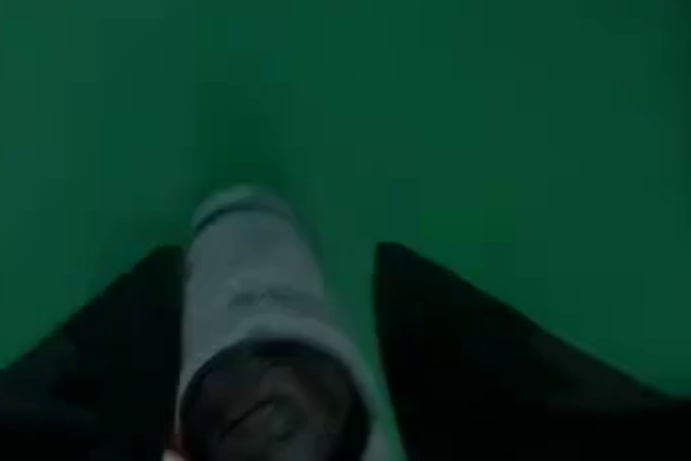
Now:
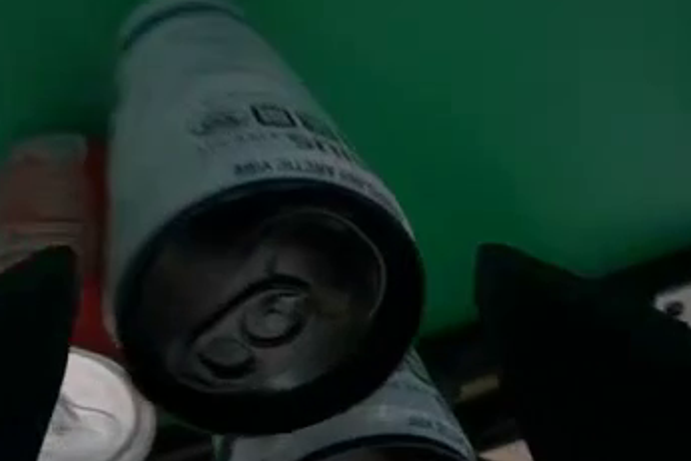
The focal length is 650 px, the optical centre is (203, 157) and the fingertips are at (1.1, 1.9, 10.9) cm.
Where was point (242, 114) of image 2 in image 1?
[260, 294]
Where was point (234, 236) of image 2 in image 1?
[255, 361]
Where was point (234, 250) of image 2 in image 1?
[255, 370]
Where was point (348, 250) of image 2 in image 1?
[322, 384]
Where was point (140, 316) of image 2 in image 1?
[193, 414]
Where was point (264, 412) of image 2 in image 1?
out of view
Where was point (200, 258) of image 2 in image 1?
[234, 374]
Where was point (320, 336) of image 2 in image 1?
[307, 439]
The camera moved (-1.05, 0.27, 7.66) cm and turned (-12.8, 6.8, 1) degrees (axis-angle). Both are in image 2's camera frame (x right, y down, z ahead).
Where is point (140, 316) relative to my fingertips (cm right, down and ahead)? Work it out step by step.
In image 1: (193, 414)
Lens distortion: small
Corrected for the turn = (193, 414) rotated by (12.8, -6.8, -1) degrees = (121, 259)
Shift in y = 259 − 316 = -57 px
Pixels from centre = 259 − 157 = 102 px
Depth = (focal length × move down − pixels from centre × move ahead) / shift = (650 × 0.27 − 102 × 7.66) / (-57) = (175.5 − 781.32) / (-57) = -605.82 / (-57) = 10.6 cm
Right of the camera = (x − centre x) × depth / focal length = (140 − 203) × 10.6 / 650 = -1.0 cm
Down from the camera = (y − centre y) × depth / focal length = (316 − 157) × 10.6 / 650 = 2.6 cm
Offset = (right, down, depth) − fingertips = (-1.0, 2.6, 10.6) − (1.1, 1.9, 10.9) = (-2.1, 0.7, -0.3) cm
Would the fingertips close on that exact spot? maybe
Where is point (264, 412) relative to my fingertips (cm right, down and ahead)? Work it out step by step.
In image 1: out of view, so can't triangulate
Estimated depth ≈ 11.7 cm
Right of the camera = (x − centre x) × depth / focal length = (264 − 203) × 11.7 / 650 = 1.1 cm
Down from the camera = (y − centre y) × depth / focal length = (412 − 157) × 11.7 / 650 = 4.6 cm
Offset = (right, down, depth) − fingertips = (1.1, 4.6, 11.7) − (1.1, 1.9, 10.9) = (0.0, 2.7, 0.8) cm
Would the fingertips close on that exact spot? no
